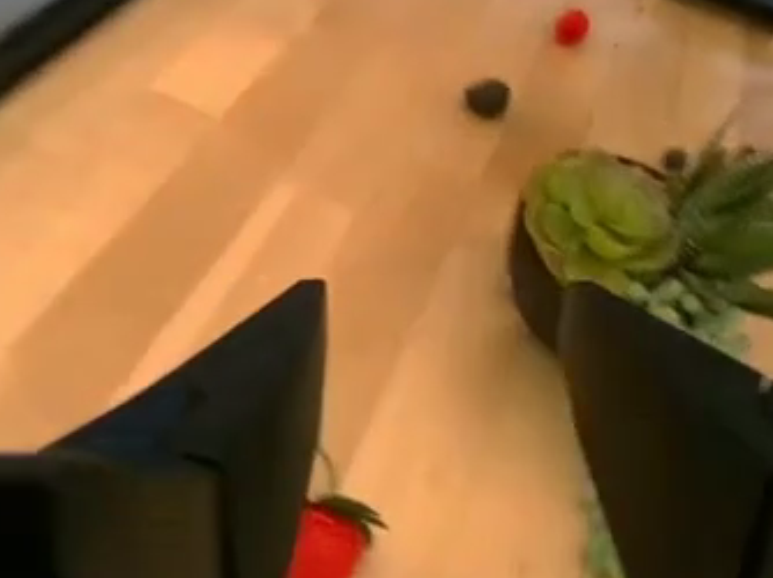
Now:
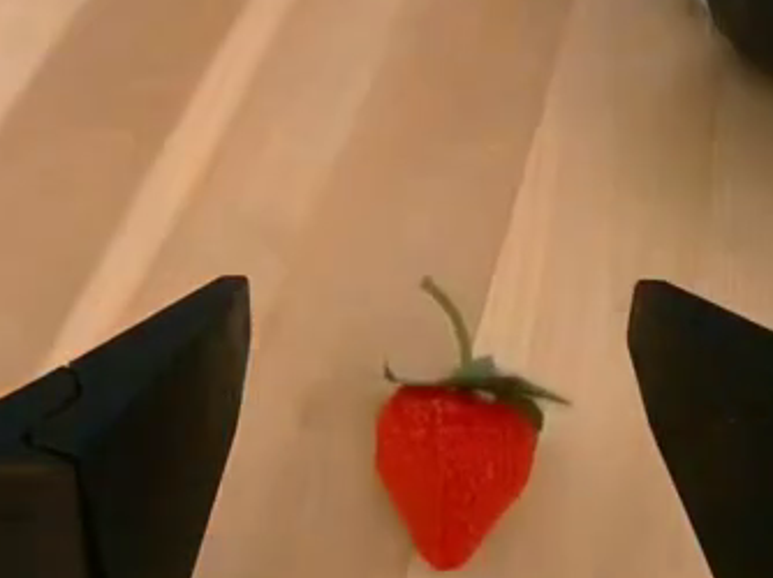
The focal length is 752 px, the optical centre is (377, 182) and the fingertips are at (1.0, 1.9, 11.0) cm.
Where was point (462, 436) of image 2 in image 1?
[325, 534]
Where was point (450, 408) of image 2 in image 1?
[320, 517]
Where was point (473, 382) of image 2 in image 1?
[335, 505]
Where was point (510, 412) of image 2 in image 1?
[353, 528]
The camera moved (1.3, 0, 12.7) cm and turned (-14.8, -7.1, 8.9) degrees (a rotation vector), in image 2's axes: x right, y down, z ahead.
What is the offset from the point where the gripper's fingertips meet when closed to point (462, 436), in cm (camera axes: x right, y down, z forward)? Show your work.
Match in image 1: (325, 534)
Lens distortion: small
Corrected for the turn = (325, 534) rotated by (14.8, 7.1, -8.9) degrees = (455, 316)
Shift in y = 316 - 436 = -120 px
Pixels from centre = 316 - 182 = 134 px
Depth = (focal length * move down - pixels from centre * move ahead) / shift = (752 * 0 - 134 * 12.7) / (-120) = (0 - 1701.8) / (-120) = -1701.8 / (-120) = 14.2 cm
Right of the camera = (x - centre x) * depth / focal length = (462 - 377) * 14.2 / 752 = 1.6 cm
Down from the camera = (y - centre y) * depth / focal length = (436 - 182) * 14.2 / 752 = 4.8 cm
From the fingertips = (right, down, depth) - fingertips = (1.6, 4.8, 14.2) - (1.0, 1.9, 11.0) = (0.6, 2.9, 3.2) cm
Would the fingertips close on that exact spot? no
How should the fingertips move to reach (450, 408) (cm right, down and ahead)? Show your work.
Match in image 1: (320, 517)
Lens distortion: small
Corrected for the turn = (320, 517) rotated by (14.8, 7.1, -8.9) degrees = (449, 302)
Shift in y = 302 - 408 = -106 px
Pixels from centre = 302 - 182 = 120 px
Depth = (focal length * move down - pixels from centre * move ahead) / shift = (752 * 0 - 120 * 12.7) / (-106) = (0 - 1524) / (-106) = -1524 / (-106) = 14.4 cm
Right of the camera = (x - centre x) * depth / focal length = (450 - 377) * 14.4 / 752 = 1.4 cm
Down from the camera = (y - centre y) * depth / focal length = (408 - 182) * 14.4 / 752 = 4.3 cm
From the fingertips = (right, down, depth) - fingertips = (1.4, 4.3, 14.4) - (1.0, 1.9, 11.0) = (0.4, 2.4, 3.4) cm
Would the fingertips close on that exact spot? no
